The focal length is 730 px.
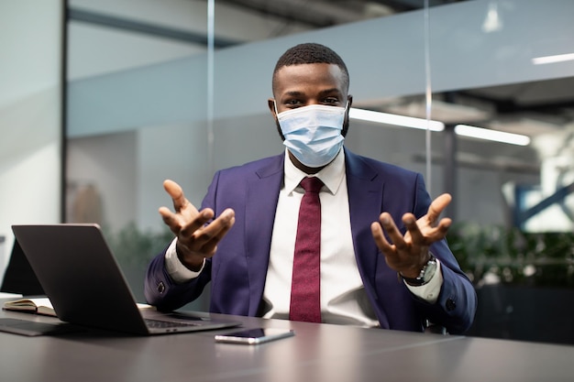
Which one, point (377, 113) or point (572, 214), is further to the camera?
point (377, 113)

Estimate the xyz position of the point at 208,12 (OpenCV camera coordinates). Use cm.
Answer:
(-50, -115, 468)

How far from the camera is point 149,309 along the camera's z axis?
1.80m

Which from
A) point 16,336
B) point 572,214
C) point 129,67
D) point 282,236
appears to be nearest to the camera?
point 16,336

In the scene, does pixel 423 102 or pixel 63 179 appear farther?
pixel 63 179

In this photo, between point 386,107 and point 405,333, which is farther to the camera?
point 386,107

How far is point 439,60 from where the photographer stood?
11.4 ft

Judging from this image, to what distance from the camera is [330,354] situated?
1095mm

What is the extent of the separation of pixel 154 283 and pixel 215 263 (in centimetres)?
29

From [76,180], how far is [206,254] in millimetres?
4440

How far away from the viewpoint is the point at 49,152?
5738mm

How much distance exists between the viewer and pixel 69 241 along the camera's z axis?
1.29m

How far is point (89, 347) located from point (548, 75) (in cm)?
256

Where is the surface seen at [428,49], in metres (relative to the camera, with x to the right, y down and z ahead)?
(0.68, -0.68, 3.50)

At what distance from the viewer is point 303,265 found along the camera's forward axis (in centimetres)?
191

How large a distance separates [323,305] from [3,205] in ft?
14.1

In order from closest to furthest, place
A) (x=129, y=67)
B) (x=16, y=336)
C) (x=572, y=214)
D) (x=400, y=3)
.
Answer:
(x=16, y=336) < (x=572, y=214) < (x=400, y=3) < (x=129, y=67)

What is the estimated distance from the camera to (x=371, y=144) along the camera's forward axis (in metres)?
3.67

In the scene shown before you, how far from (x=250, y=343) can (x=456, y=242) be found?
241 centimetres

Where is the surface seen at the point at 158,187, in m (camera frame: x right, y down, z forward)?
(-0.89, -0.03, 4.99)

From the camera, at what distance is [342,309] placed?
1.87 metres

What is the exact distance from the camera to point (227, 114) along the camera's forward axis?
4.43m

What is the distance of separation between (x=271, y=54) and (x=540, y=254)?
75.0 inches
